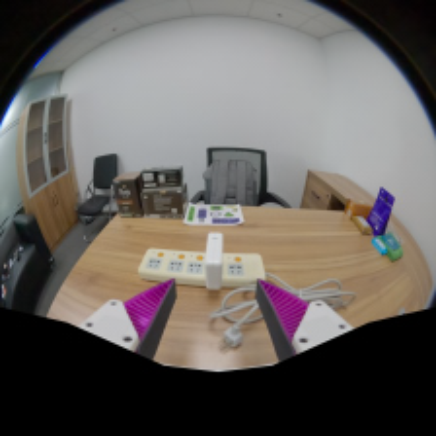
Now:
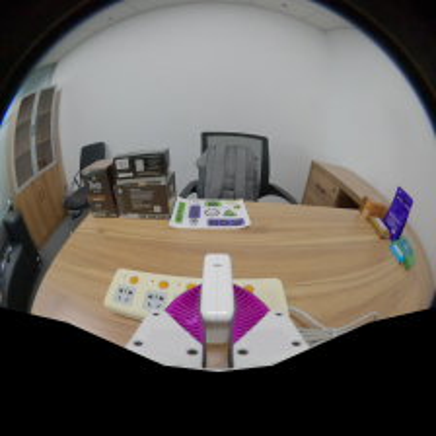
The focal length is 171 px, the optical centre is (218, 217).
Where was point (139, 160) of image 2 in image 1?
[161, 174]
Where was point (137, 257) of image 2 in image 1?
[160, 244]
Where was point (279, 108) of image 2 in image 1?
[277, 121]
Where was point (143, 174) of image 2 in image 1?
[164, 184]
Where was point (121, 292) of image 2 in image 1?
[151, 262]
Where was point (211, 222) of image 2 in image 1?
[214, 221]
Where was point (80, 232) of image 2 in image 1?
[111, 228]
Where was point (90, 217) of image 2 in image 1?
[118, 217]
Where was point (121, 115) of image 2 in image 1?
[133, 129]
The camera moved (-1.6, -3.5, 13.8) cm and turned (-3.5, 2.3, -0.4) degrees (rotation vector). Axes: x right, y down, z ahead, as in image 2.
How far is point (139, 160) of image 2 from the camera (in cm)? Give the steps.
In image 1: (161, 174)
Lens distortion: too large to triangulate
Depth by eye ≈ 33.3 cm
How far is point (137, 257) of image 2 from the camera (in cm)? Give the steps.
In image 1: (160, 244)
Lens distortion: too large to triangulate
Depth by eye ≈ 30.0 cm
